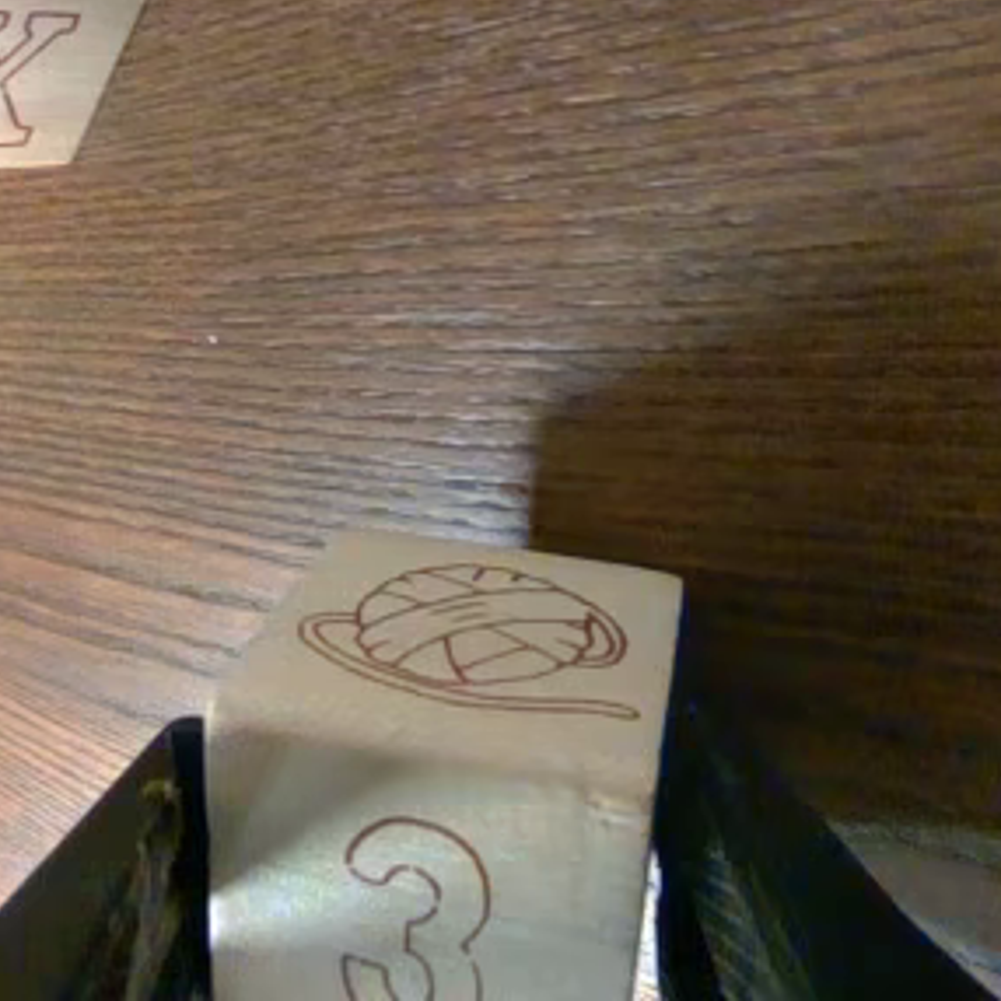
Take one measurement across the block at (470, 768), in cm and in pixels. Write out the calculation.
Actual size ≈ 3.3 cm
Edges: (208, 768), (656, 768)
Size in pixels = 656 − 208 = 448 px
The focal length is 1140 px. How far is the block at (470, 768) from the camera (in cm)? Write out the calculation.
Distance = focal length × actual size / size in pixels = 1140 × 3.3 / 448 = 8.4 cm
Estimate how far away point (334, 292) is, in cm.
11.9
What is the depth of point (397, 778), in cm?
8.0
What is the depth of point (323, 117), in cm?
11.5
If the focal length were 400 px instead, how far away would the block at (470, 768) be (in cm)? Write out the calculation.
Distance = focal length × actual size / size in pixels = 400 × 3.3 / 448 = 2.9 cm
